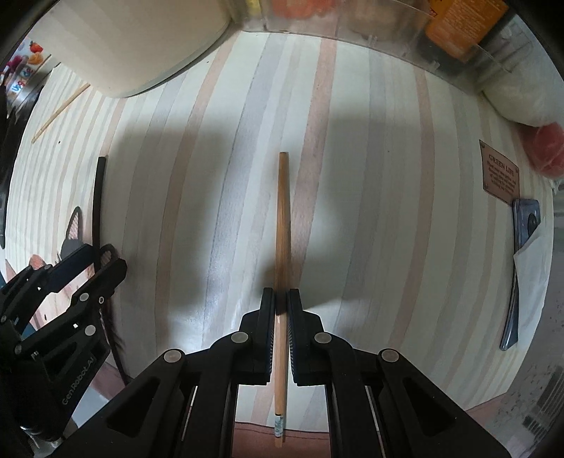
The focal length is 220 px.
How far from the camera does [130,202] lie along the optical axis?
12.8cm

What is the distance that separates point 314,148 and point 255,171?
1.49 inches

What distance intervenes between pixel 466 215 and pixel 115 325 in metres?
0.290

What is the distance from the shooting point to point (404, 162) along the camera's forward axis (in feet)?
0.387

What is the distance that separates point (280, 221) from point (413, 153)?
100mm

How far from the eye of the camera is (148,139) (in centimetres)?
12.5

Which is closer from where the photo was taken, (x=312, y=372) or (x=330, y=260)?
(x=312, y=372)

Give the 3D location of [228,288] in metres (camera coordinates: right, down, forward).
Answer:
(-0.032, 0.028, 0.127)

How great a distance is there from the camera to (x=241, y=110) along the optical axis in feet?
0.399

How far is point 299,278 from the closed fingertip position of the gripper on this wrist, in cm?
1.8

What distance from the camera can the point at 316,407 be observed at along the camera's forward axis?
5.16 inches

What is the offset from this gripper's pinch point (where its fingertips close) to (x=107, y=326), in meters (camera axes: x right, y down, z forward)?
(-0.152, 0.037, 0.003)

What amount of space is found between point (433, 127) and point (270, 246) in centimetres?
14.7

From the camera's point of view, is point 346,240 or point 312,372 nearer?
point 312,372

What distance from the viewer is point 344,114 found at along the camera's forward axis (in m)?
0.119

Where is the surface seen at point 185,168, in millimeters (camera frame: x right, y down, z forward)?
(-62, -46, 125)

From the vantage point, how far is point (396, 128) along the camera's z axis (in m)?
0.117

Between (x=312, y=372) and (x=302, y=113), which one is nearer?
(x=312, y=372)

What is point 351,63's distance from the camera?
116 millimetres

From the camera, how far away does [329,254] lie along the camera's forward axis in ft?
0.403

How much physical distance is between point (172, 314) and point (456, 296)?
204 millimetres

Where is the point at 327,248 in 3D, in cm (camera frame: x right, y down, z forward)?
(2.6, 0.4, 12.3)

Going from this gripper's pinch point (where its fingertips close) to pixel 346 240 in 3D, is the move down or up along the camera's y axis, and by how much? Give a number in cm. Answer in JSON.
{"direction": "up", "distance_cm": 3.7}

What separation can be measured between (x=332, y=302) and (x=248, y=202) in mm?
77

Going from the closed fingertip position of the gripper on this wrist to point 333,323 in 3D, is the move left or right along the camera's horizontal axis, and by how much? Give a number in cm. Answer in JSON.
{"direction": "right", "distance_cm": 3.0}
